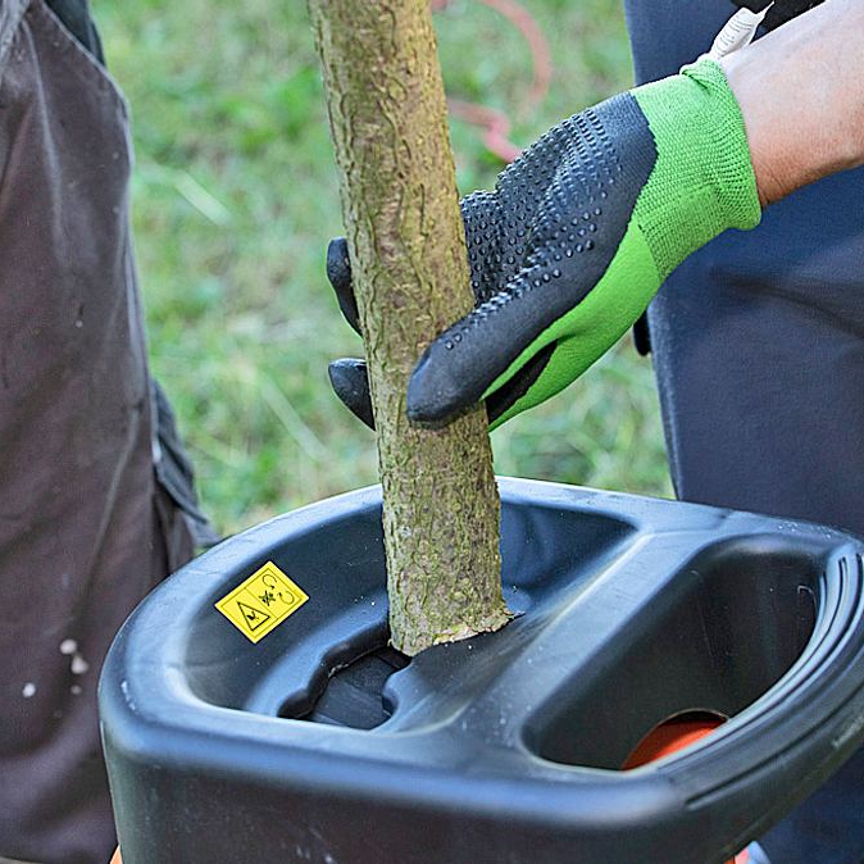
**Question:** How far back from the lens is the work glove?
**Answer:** 97.4 centimetres

